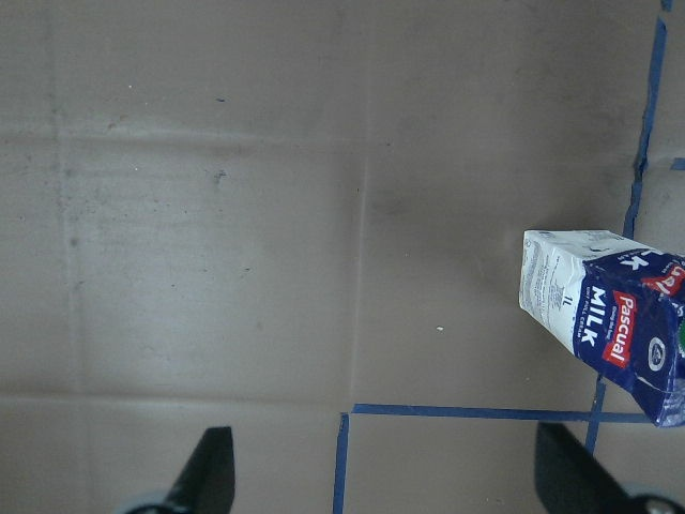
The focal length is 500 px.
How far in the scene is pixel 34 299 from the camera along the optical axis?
16.93 inches

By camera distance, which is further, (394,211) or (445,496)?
(445,496)

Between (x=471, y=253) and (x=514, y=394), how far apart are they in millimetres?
142

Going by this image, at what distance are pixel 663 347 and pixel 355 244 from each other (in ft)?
0.778

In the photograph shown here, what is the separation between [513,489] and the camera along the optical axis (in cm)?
48.2

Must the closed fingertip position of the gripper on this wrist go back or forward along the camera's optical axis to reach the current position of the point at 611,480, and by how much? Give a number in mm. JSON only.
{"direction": "back", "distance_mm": 47}

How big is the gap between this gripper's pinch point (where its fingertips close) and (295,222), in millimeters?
280

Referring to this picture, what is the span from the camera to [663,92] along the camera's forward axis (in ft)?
1.317

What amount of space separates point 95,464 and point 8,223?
23.4 cm

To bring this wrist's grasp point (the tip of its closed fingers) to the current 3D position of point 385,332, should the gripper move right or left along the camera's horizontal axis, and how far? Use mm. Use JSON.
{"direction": "right", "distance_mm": 25}

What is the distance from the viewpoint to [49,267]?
0.424m

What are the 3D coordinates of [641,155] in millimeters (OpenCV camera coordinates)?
(248, -86, 413)

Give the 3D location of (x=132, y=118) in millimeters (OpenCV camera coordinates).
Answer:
(-170, -113, 399)

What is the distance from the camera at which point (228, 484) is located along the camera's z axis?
141 mm

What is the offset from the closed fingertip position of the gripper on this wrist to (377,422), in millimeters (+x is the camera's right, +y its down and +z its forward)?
(19, 95, 303)

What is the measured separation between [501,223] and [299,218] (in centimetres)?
17.2

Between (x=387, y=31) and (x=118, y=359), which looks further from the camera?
(x=118, y=359)

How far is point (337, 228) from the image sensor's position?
422mm

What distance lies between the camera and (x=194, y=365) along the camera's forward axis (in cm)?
44.7

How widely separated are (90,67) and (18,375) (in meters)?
0.277

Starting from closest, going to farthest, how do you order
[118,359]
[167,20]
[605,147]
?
[167,20]
[605,147]
[118,359]

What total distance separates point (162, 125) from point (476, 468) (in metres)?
0.419

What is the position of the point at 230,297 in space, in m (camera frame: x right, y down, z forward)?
(-0.099, 0.033, 0.434)

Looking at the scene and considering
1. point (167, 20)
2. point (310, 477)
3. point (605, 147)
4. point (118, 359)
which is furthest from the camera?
point (310, 477)

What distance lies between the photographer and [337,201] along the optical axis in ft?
1.368

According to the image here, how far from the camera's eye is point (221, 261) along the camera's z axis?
1.399 ft

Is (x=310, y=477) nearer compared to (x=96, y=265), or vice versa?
(x=96, y=265)
